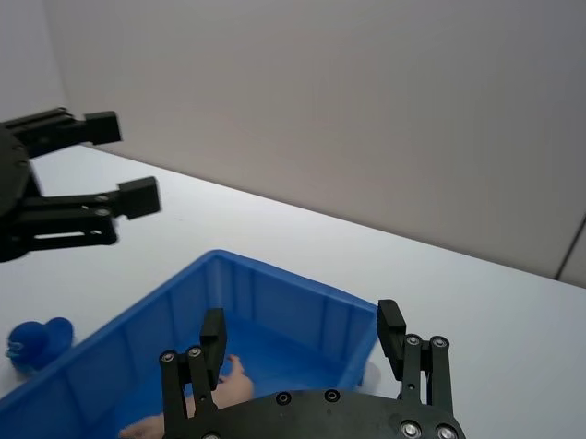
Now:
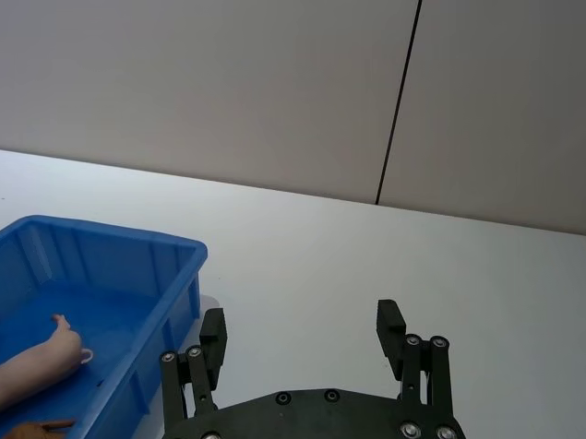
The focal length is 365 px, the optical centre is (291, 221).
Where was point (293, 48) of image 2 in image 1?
[483, 102]
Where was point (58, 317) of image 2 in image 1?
[234, 358]
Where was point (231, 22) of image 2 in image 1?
[416, 73]
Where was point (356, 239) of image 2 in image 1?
[537, 323]
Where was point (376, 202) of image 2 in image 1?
[557, 277]
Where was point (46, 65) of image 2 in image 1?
[232, 106]
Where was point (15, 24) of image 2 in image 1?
[215, 72]
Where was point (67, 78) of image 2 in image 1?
[247, 118]
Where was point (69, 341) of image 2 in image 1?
[245, 388]
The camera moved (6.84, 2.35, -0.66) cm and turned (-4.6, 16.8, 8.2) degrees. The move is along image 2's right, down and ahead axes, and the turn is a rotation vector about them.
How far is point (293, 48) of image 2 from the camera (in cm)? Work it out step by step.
Same point in image 1: (483, 102)
Lens distortion: small
Corrected for the turn = (483, 102) rotated by (4.6, -16.8, -8.2) degrees = (347, 64)
Disparity in x = 347 - 293 = 54 px
Pixels from centre = 347 - 291 = 56 px
Depth = (focal length * move right - pixels from centre * move ahead) / disparity = (365 * 6.84 - 56 * (-0.66)) / 54 = (2496.6 - (-36.96)) / 54 = 2533.56 / 54 = 46.9 cm
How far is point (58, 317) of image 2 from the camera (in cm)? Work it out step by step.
Same point in image 1: (234, 358)
Lens distortion: small
Corrected for the turn = (234, 358) rotated by (4.6, -16.8, -8.2) degrees = (140, 350)
Disparity in x = 140 - 58 = 82 px
Pixels from centre = 140 - 291 = -151 px
Depth = (focal length * move right - pixels from centre * move ahead) / disparity = (365 * 6.84 - (-151) * (-0.66)) / 82 = (2496.6 - 99.66) / 82 = 2396.94 / 82 = 29.2 cm
